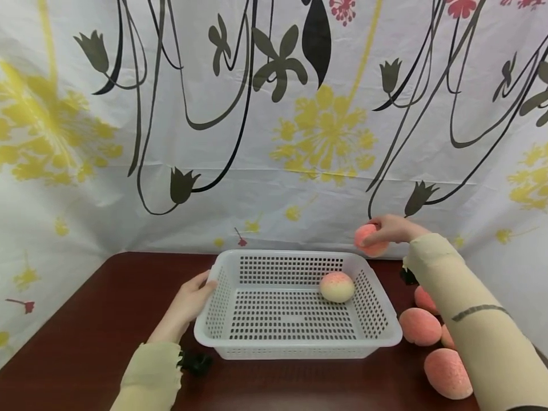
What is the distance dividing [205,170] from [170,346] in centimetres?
39.2

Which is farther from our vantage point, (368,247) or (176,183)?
(176,183)

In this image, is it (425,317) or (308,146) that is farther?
(308,146)

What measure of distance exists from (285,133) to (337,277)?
37.9 centimetres

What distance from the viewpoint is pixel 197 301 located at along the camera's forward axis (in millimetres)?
477

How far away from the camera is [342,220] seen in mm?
706

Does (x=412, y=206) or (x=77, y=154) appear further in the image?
(x=412, y=206)

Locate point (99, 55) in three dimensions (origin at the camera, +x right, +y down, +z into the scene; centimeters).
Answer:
(-31.1, -29.9, 50.9)

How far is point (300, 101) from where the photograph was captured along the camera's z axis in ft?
1.892

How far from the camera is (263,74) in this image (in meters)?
0.549

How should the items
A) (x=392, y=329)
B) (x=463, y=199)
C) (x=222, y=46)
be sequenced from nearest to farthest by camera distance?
(x=392, y=329) < (x=222, y=46) < (x=463, y=199)

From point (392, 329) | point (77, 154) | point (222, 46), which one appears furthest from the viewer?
point (77, 154)

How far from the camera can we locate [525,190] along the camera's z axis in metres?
0.553

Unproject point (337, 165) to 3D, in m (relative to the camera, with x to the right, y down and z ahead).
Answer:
(0.154, -0.109, 0.654)

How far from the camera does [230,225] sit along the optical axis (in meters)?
0.735

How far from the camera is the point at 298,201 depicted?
70.3 cm

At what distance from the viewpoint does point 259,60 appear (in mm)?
534

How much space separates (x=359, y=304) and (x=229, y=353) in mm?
289

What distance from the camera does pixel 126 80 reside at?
0.531 metres

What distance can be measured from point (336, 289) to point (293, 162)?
340mm

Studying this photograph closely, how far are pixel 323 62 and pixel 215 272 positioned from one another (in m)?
0.526

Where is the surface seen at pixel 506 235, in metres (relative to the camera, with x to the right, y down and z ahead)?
(0.571, 0.081, 0.634)

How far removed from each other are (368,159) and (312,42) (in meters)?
0.296
